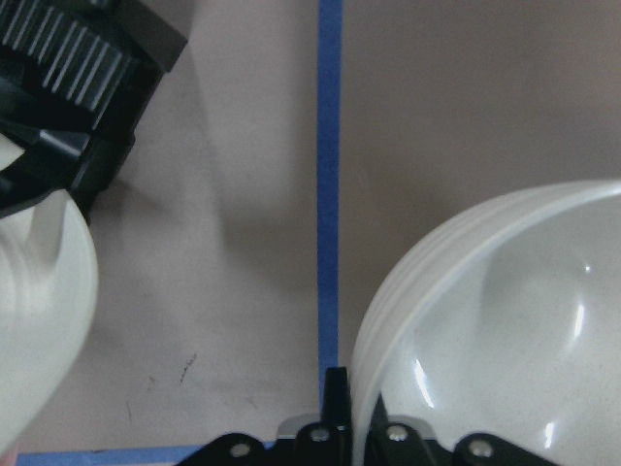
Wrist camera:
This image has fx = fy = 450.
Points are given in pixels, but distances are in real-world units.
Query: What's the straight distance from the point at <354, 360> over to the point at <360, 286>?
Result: 7.1 centimeters.
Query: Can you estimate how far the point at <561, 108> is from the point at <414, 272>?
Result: 12.4 centimeters.
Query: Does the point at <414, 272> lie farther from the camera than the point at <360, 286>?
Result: No.
